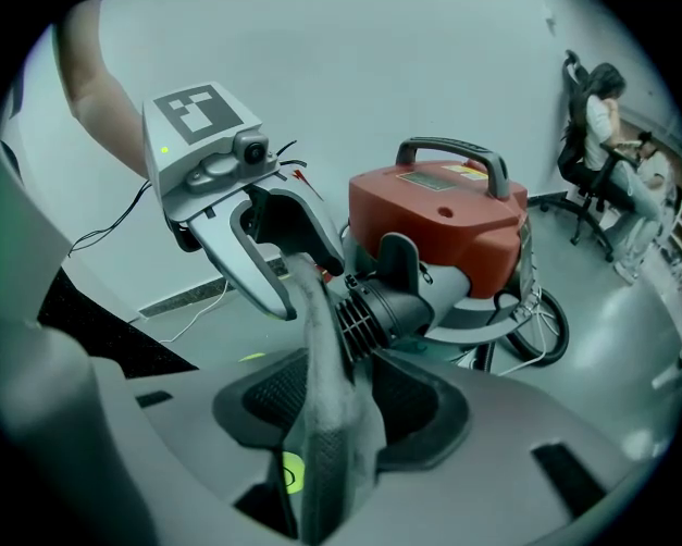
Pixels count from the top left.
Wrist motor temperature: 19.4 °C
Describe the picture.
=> A wide-angle indoor view shows a grey and white gripper with a square marker holding a grey strip of material, near a black ribbed part and a red wheeled machine, with seating in the background.
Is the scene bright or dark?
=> Bright
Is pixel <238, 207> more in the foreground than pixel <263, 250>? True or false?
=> True.
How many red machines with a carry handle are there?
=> There is one red machine with a carry handle.
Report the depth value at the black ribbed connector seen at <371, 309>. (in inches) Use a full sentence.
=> In this image, the depth of the black ribbed connector seen at <371, 309> is roughly 4 inches.
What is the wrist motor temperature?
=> 19.4 °C
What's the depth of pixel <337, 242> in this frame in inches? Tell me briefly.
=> The distance from the camera to pixel <337, 242> is 6 inches.
